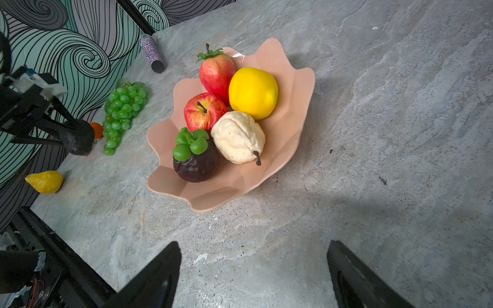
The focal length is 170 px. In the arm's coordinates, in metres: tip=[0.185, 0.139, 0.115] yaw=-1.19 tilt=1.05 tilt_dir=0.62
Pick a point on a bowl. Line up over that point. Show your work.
Bowl: at (293, 107)
Spot straight below the gripper: (292, 256)
Error right in the picture ≈ 0.030 m
Error up in the picture ≈ 0.152 m
Picture right, in the arm's axes = (cos(yaw), sin(yaw)) = (cos(-1.19), sin(-1.19)) = (0.372, -0.928)
Picture up, in the arm's axes = (-sin(yaw), cos(yaw)) = (0.928, 0.372)
Move = error right · picture right + error up · picture up = 0.030 · (0.372, -0.928) + 0.152 · (0.928, 0.372) = (0.152, 0.029) m
Goal = tip + move = (0.185, 0.139) + (0.152, 0.029) = (0.337, 0.168) m
Length of the move = √(0.152² + 0.029²) = 0.155 m
Lined up to begin with (within 0.02 m)? 0.155 ≥ 0.02, so no
